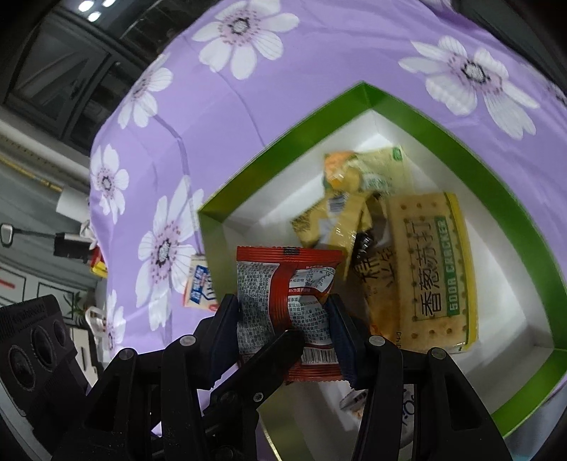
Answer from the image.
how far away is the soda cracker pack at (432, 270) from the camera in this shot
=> about 4.1 in
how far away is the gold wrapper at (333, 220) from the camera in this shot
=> about 5.3 in
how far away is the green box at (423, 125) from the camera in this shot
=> about 4.5 in
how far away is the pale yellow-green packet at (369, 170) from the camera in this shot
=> about 6.1 in
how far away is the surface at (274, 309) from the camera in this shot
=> about 4.3 in
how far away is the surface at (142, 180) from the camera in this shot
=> about 18.5 in
